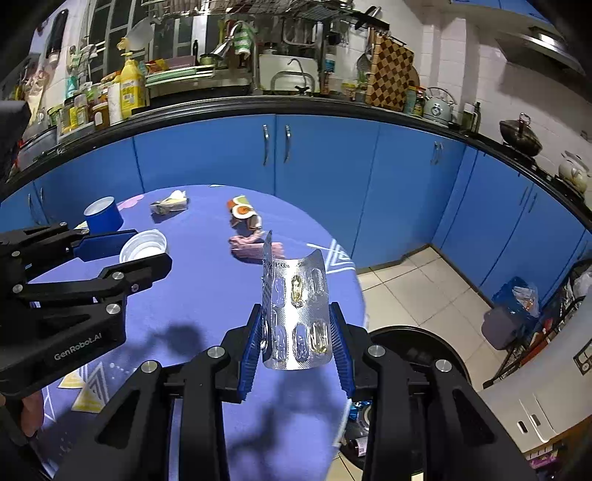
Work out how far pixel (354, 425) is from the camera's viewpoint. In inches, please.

14.1

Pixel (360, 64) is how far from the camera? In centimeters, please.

90.4

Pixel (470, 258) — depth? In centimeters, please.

104.6

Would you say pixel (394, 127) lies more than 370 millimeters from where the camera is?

yep

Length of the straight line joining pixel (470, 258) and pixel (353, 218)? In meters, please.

0.836

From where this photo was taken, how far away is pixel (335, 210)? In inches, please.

31.6

